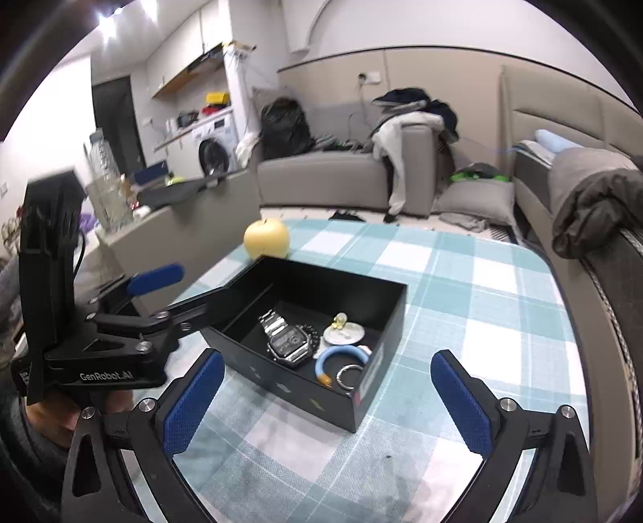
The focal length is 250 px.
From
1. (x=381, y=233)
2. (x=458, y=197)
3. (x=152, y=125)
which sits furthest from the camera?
(x=152, y=125)

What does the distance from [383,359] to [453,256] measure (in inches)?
9.97

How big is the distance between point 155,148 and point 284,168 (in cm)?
237.8

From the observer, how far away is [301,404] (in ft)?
0.62

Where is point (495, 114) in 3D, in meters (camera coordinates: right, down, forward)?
(1.177, -1.155, 1.158)

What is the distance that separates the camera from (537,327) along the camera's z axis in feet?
0.72

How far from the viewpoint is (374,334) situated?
258 mm

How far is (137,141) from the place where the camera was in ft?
6.94

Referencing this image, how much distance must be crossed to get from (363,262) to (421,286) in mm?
101

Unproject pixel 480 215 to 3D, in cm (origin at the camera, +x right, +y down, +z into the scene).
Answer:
(80.0, -33.7, 110.5)

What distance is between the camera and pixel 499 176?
1181 millimetres

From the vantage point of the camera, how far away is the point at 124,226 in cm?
35.3

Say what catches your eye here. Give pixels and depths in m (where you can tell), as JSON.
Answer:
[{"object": "metal watch", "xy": [287, 342], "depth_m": 0.235}, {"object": "blue bangle", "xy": [342, 354]}, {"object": "open black box", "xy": [281, 384], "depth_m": 0.180}, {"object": "silver ring", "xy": [348, 374]}, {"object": "yellow apple", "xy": [266, 239], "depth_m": 0.364}]

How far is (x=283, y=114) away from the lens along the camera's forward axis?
4.502ft

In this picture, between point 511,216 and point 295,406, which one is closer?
point 295,406

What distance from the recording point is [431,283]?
317 mm

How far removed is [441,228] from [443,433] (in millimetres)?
1195

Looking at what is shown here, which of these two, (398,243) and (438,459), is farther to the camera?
(398,243)
